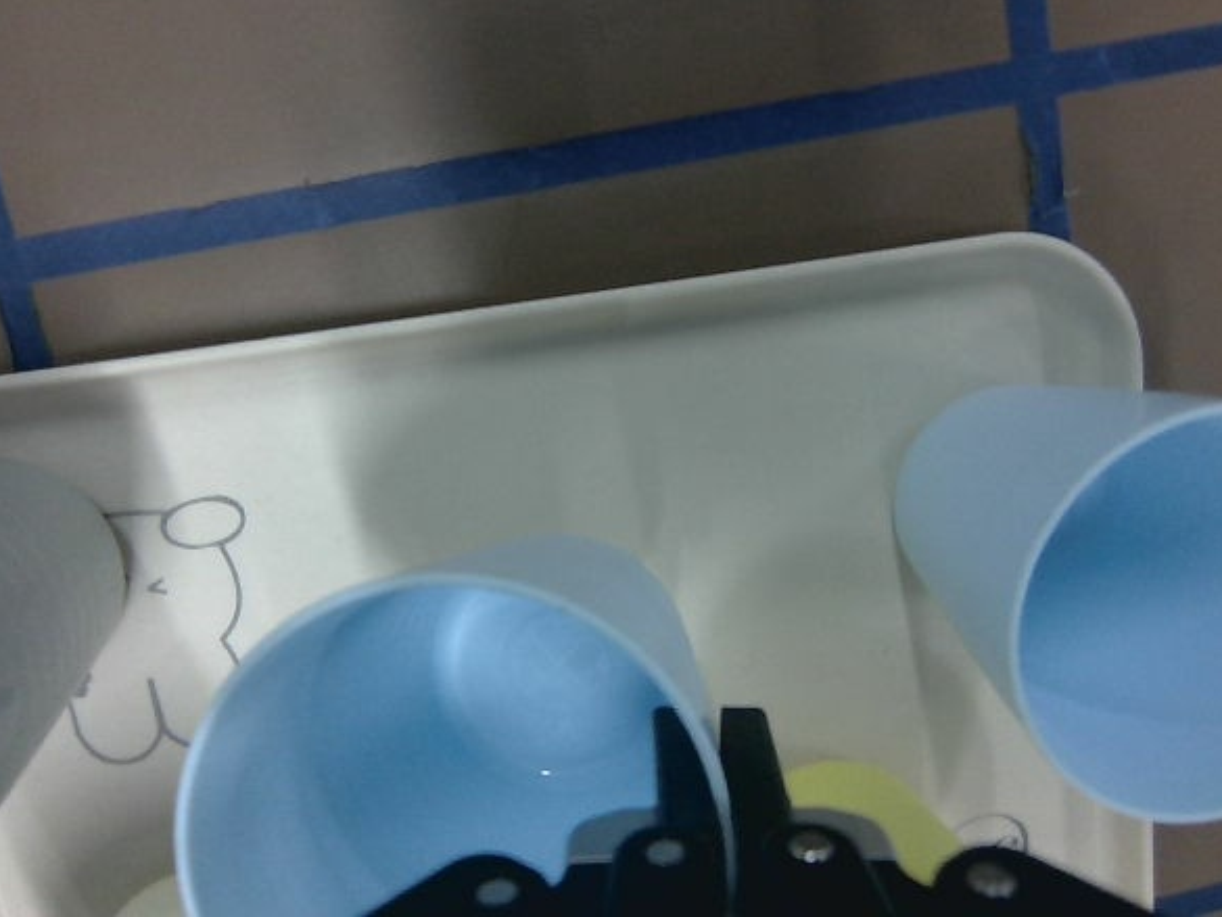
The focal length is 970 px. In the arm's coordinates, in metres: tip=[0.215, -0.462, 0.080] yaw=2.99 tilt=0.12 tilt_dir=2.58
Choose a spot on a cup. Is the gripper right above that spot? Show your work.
Cup: pixel (1099, 535)
Going straight down, the gripper lands at: (668, 647)
Error right in the picture ≈ 0.109 m
Error up in the picture ≈ 0.014 m
Picture right, in the arm's axes = (cos(yaw), sin(yaw)) = (cos(2.99), sin(2.99)) = (-0.989, 0.151)
Picture up, in the arm's axes = (-sin(yaw), cos(yaw)) = (-0.151, -0.989)
Move = error right × picture right + error up × picture up = 0.109 × (-0.989, 0.151) + 0.014 × (-0.151, -0.989) = (-0.110, 0.003) m
Target = tip + move = (0.215, -0.462) + (-0.110, 0.003) = (0.105, -0.459) m
Length of the move = √((-0.110)² + 0.003²) = 0.110 m
Lined up (within 0.02 m)? 0.110 ≥ 0.02, so no
